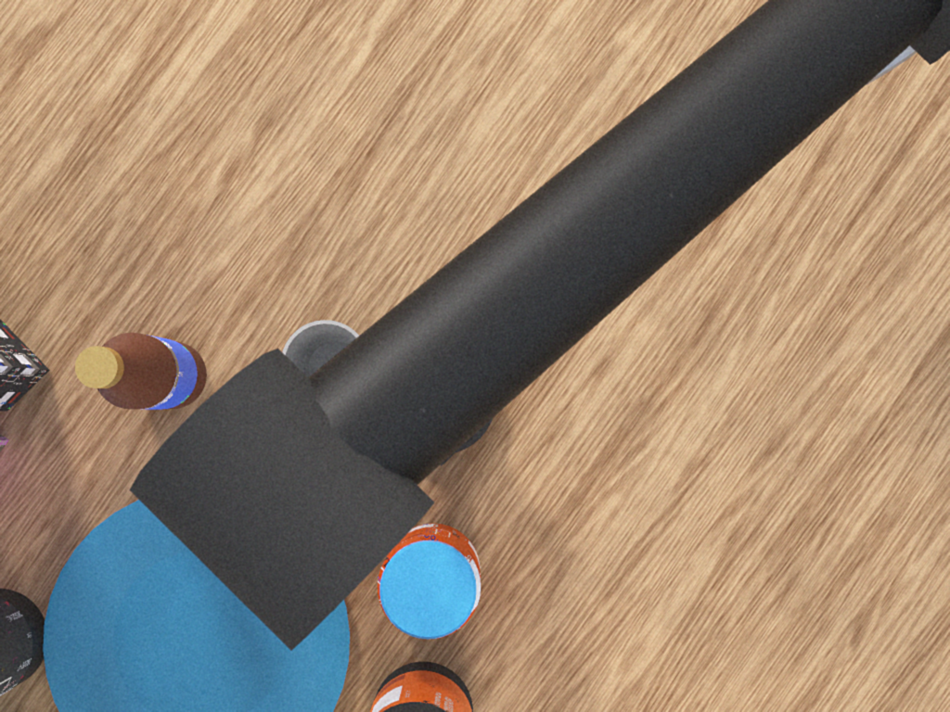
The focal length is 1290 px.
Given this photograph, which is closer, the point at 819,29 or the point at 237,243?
the point at 819,29

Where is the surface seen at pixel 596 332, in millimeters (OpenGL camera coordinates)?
(108, 21, -1143)

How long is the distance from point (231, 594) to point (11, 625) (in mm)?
182

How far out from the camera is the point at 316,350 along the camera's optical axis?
44.82 inches

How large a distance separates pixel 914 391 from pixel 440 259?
436 millimetres

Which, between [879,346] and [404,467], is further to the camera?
[879,346]

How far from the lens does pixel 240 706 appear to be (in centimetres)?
112.6

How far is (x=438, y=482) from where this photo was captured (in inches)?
44.80

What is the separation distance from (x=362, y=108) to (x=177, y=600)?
1.524ft

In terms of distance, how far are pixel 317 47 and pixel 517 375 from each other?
755mm

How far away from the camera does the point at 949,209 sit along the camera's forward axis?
1.147m

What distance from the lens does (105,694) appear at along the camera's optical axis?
112.1 cm

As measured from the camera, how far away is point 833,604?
3.718 ft

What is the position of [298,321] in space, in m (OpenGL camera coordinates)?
(-0.157, 0.031, -1.144)

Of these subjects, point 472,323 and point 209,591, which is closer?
point 472,323

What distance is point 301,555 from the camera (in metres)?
0.420

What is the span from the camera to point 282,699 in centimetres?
112.3
